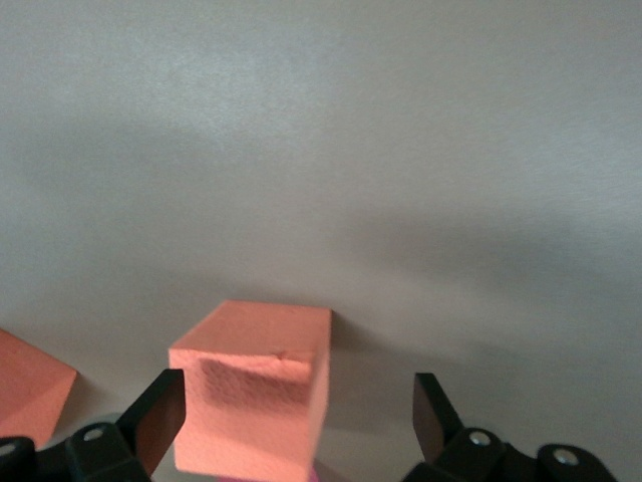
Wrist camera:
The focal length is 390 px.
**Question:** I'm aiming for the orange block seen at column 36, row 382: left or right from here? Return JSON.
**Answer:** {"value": "left"}

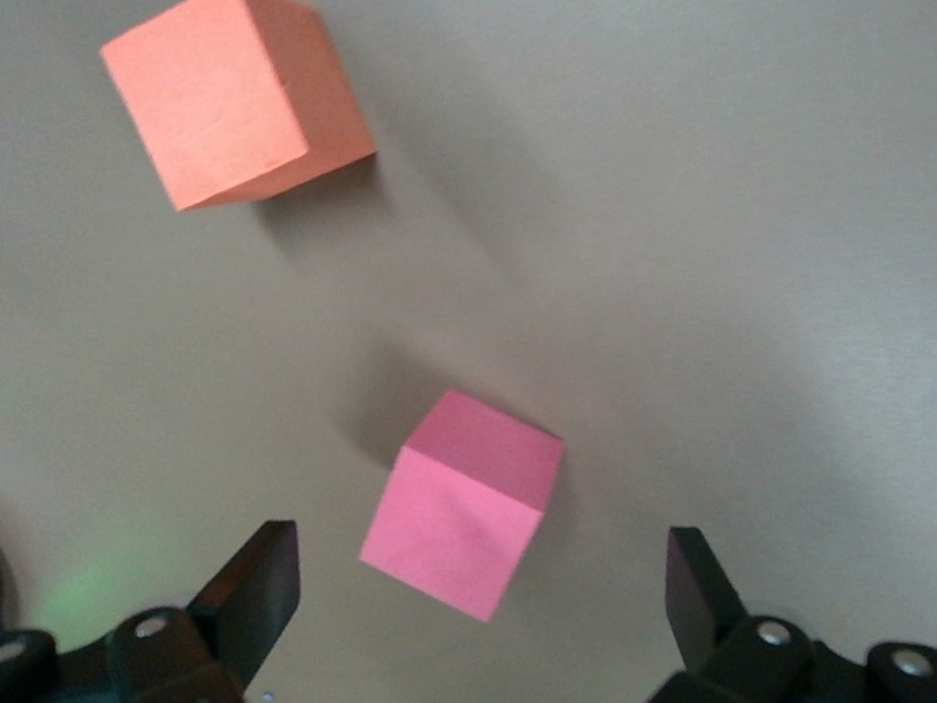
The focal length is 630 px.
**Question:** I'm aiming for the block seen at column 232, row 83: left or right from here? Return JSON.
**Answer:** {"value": "left"}

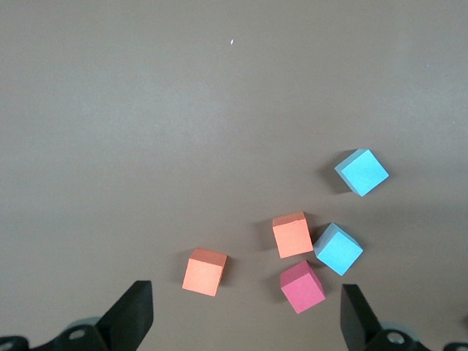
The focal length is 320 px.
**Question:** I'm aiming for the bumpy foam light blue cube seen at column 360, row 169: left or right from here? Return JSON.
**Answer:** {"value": "right"}

